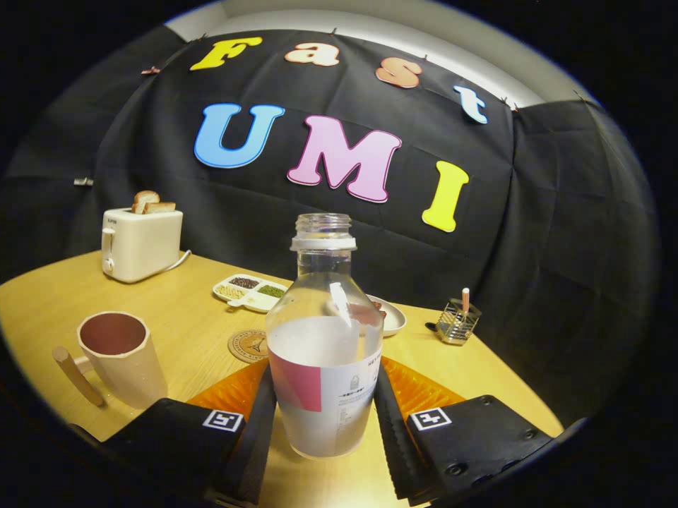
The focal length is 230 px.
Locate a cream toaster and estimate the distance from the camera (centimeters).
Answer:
(141, 243), 36.6 centimeters

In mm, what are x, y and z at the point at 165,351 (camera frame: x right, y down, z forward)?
(-239, 153, 225)

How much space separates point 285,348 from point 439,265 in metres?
0.805

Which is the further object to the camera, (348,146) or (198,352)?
(348,146)

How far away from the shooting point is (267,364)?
0.122 m

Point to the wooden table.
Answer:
(189, 310)

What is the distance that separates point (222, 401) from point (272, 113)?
869mm

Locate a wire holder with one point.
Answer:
(458, 321)

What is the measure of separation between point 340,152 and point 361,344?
730 mm

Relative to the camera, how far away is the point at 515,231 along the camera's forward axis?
28.86 inches

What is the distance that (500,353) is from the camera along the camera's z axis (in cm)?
66.5

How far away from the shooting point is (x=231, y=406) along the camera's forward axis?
7.3cm

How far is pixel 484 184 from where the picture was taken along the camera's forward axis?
0.753m

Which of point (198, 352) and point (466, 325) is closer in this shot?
point (198, 352)

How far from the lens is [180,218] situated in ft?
1.674

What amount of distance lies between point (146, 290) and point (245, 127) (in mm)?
660

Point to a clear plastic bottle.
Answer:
(323, 338)

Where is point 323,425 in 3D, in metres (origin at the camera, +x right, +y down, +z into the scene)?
(-0.007, 0.106, 0.092)

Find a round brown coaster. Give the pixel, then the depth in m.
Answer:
(247, 346), 0.277 m

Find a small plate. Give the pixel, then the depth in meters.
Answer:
(392, 316), 0.522 meters

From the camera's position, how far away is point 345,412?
93 mm

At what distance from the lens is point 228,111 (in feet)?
2.019

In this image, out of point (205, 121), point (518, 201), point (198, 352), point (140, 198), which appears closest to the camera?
point (198, 352)
